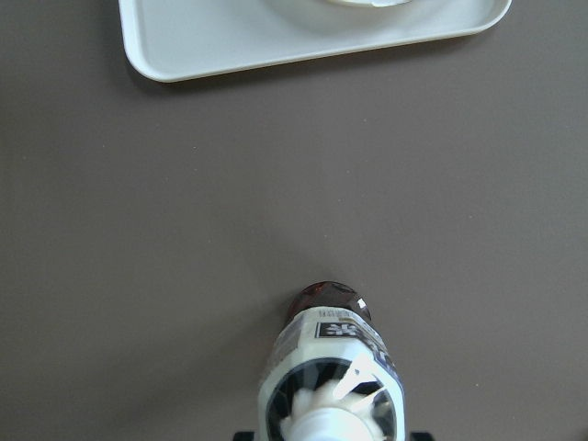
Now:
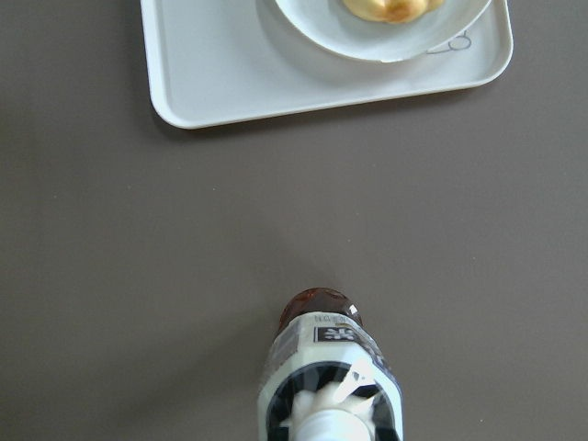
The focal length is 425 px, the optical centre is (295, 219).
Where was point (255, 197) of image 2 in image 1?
[238, 156]
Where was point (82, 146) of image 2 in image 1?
[51, 102]
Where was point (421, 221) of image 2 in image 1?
[414, 180]
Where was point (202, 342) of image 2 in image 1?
[184, 309]
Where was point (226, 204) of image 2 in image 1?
[207, 163]
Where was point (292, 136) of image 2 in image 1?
[277, 89]
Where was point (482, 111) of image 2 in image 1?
[480, 61]
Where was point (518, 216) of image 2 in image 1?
[517, 173]
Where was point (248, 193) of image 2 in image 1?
[231, 151]
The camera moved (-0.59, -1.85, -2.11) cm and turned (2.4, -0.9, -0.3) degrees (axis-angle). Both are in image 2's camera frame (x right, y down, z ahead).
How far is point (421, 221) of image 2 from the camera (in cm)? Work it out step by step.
In image 1: (414, 180)
Lens distortion: small
Corrected for the turn = (414, 180) rotated by (-2.4, 0.9, 0.3) degrees = (421, 198)
Shift in y = 198 - 221 = -23 px
Pixels from centre = 198 - 219 = -21 px
Depth = (focal length · move down - pixels from centre · move ahead) / shift = (425 · (-1.85) - (-21) · (-2.11)) / (-23) = (-786.25 - 44.31) / (-23) = -830.56 / (-23) = 36.1 cm
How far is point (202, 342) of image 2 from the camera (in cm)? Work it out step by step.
In image 1: (184, 309)
Lens distortion: small
Corrected for the turn = (184, 309) rotated by (-2.4, 0.9, 0.3) degrees = (190, 327)
Shift in y = 327 - 342 = -15 px
Pixels from centre = 327 - 219 = 108 px
Depth = (focal length · move down - pixels from centre · move ahead) / shift = (425 · (-1.85) - 108 · (-2.11)) / (-15) = (-786.25 - (-227.88)) / (-15) = -558.37 / (-15) = 37.2 cm
